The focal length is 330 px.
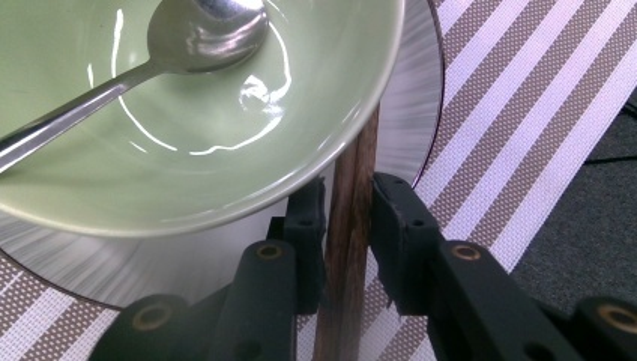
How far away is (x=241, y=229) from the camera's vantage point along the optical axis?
0.435 feet

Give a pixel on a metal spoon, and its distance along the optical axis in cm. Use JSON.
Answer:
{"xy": [203, 23], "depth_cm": 11.7}

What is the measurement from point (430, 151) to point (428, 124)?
11 mm

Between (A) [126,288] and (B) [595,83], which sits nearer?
(A) [126,288]

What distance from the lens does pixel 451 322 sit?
6.4cm

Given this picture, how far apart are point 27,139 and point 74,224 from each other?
0.026 meters

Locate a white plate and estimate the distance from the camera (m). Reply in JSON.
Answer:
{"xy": [409, 113], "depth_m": 0.129}

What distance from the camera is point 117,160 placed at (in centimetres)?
11.0

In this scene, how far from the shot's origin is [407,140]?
4.94 inches

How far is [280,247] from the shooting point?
2.80 inches

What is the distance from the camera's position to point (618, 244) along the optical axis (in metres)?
0.851

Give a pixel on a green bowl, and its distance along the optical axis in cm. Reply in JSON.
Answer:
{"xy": [187, 97], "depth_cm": 12.7}

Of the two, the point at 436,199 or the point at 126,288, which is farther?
the point at 436,199

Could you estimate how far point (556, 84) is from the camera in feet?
0.537

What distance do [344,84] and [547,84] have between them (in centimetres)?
12.9

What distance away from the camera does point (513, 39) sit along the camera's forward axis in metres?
0.164

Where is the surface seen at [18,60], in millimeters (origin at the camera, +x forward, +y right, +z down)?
(97, -90, -35)

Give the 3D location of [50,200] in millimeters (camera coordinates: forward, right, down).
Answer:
(71, -58, 5)

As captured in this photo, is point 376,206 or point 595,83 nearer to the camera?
point 376,206

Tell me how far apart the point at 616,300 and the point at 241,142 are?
11.4cm
